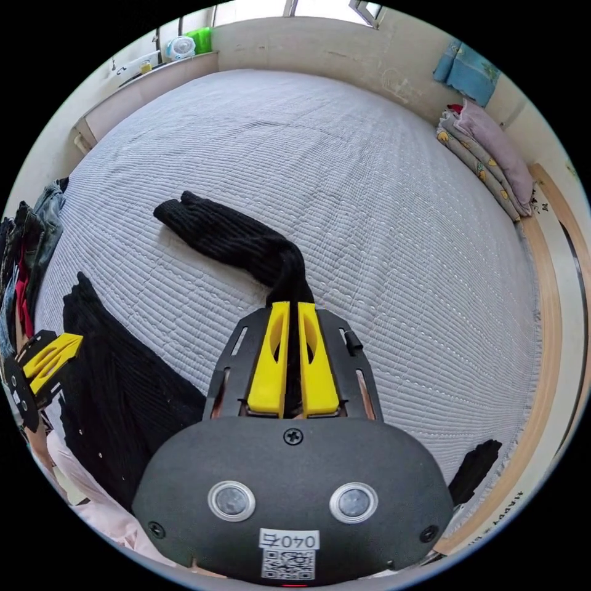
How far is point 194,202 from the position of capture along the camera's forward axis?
156 mm

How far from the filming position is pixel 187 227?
0.15 m

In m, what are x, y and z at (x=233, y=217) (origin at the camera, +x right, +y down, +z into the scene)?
(-0.062, -0.085, 0.156)

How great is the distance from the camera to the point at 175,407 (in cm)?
12.2

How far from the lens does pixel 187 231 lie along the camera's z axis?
153 mm

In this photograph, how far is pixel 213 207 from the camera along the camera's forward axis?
155 mm

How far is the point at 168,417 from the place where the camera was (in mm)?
119

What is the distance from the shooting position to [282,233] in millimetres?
175

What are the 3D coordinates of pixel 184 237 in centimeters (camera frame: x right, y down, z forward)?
(-11.9, -6.9, 15.6)

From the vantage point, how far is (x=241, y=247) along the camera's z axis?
0.15 meters

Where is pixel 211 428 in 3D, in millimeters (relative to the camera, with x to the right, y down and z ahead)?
(-27, 41, 44)

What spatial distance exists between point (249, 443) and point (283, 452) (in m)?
0.01

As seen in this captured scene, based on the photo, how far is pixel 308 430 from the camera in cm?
4.5
